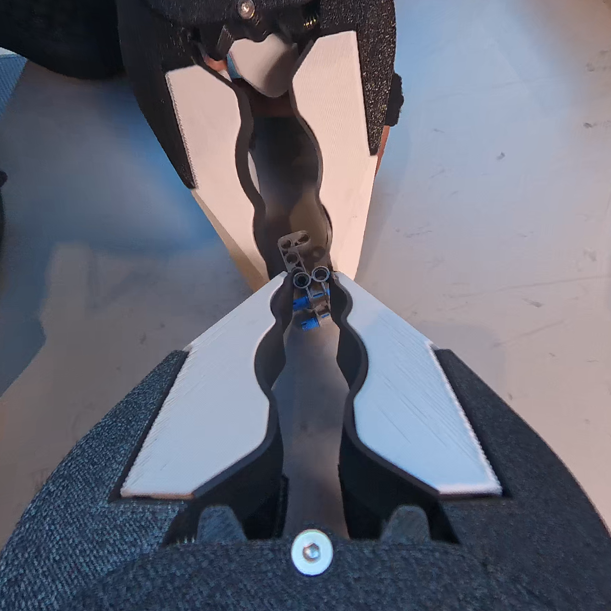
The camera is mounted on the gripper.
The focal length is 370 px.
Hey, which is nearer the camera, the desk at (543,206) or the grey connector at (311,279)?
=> The grey connector
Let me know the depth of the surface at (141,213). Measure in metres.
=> ~0.213m
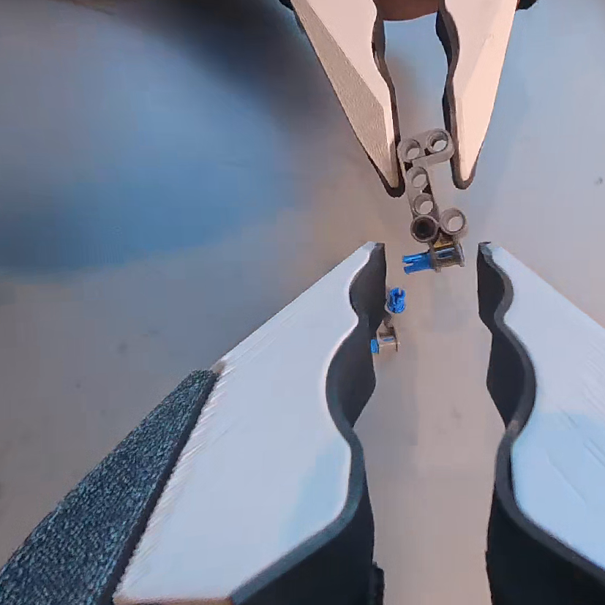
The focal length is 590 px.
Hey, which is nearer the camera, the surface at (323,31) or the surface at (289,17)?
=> The surface at (323,31)
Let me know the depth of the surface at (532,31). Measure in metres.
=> ~0.305m
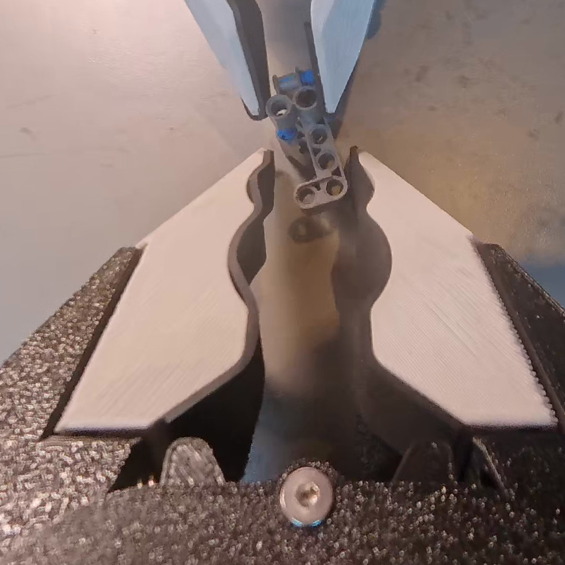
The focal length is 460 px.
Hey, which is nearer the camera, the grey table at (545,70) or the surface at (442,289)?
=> The surface at (442,289)
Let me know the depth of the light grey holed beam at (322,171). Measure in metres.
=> ~0.125m
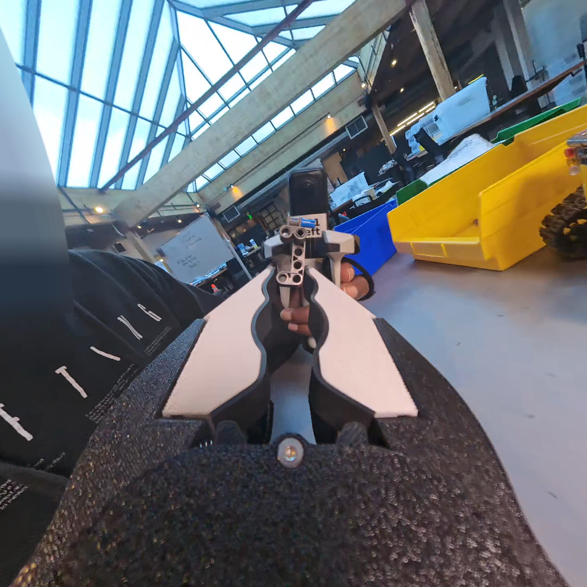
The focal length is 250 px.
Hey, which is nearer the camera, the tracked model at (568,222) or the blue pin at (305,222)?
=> The blue pin
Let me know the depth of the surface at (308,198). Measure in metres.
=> ~0.279m
